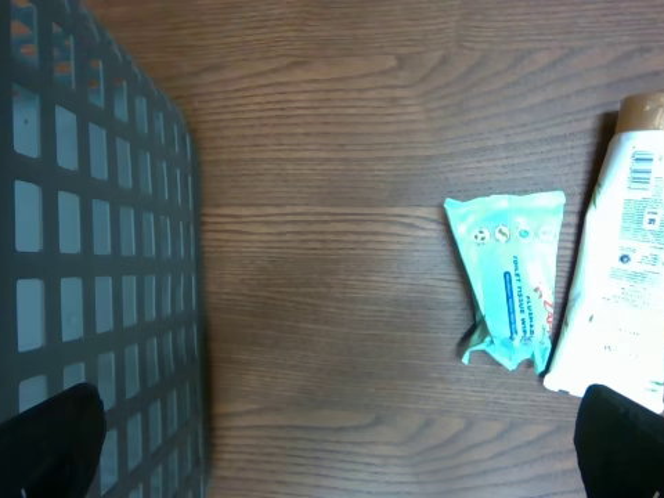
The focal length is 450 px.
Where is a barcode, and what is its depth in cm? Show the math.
Position in the image: (642, 158)
Edges: (638, 190), (643, 152)
Size in the image = √((643 - 638)² + (190 - 152)²) = 38 px
True size ≈ 2.5 cm
Distance from the camera = focal length × true size / size in the image = 450 × 2.5 / 38 = 29.6 cm
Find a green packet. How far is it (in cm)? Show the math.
Position in the image: (504, 226)
Edges: (504, 196), (516, 366)
Size in the image = √((516 - 504)² + (366 - 196)²) = 170 px
True size ≈ 12.4 cm
Distance from the camera = focal length × true size / size in the image = 450 × 12.4 / 170 = 32.8 cm
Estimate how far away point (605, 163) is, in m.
0.31
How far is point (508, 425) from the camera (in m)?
0.34
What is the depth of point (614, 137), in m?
0.31
